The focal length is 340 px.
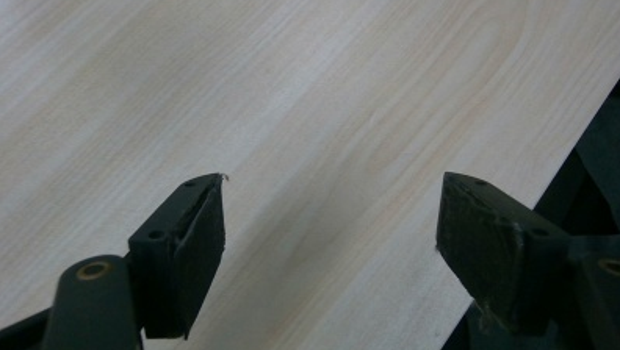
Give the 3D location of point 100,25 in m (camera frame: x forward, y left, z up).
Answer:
(0.146, 0.092, 0.066)

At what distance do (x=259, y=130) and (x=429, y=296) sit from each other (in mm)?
98

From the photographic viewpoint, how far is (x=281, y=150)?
0.14 m

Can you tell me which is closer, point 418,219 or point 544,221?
point 544,221

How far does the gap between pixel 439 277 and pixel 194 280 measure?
0.10 meters

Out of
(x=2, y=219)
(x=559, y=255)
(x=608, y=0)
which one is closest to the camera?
(x=559, y=255)

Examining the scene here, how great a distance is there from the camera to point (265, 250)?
0.14 m

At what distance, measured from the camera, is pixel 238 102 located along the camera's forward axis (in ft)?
0.48

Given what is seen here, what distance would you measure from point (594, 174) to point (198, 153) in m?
0.27

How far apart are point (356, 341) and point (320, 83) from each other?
108 mm

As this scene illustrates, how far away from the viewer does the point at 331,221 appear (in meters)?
0.14

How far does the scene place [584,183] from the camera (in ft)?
0.78

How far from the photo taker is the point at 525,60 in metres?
0.16

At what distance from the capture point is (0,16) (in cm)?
14.3

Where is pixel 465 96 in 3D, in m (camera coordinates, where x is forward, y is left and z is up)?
(0.155, -0.071, 0.036)

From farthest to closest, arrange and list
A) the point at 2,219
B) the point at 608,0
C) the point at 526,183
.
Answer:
the point at 608,0
the point at 526,183
the point at 2,219

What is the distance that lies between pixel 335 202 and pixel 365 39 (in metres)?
0.08

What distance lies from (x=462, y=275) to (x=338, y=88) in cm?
9.4

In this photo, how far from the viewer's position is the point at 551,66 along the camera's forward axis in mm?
162

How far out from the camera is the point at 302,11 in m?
0.16

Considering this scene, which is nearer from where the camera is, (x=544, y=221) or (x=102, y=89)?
(x=544, y=221)

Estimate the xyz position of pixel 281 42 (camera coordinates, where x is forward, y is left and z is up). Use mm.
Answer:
(152, 13, 60)

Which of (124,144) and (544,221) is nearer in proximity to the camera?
(544,221)
